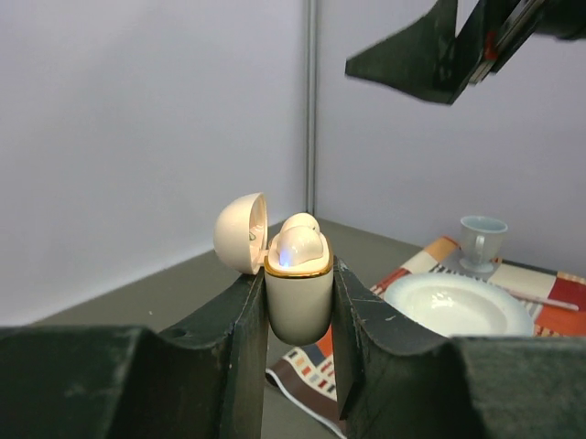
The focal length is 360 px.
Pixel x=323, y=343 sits 508 millimetres from the camera.
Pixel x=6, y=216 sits 546 millimetres from the camera.
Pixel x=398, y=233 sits 930 millimetres from the camera.
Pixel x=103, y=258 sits 675 millimetres from the camera.
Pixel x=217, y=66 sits 762 millimetres from the camera.
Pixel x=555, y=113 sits 654 millimetres from the camera.
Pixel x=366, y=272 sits 731 millimetres from the camera.
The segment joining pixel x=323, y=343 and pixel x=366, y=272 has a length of 256 millimetres.
